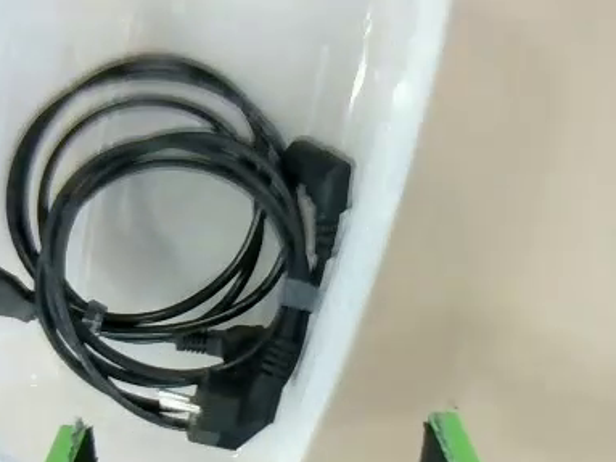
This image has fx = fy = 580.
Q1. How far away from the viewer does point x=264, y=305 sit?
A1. About 32.8 cm

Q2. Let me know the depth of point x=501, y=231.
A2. About 32.7 cm

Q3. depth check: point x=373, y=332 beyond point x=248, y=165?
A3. Yes

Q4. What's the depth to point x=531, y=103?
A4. About 31.1 cm

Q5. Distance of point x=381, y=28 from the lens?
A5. About 30.9 cm

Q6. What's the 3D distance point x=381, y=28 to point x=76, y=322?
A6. About 22.5 cm

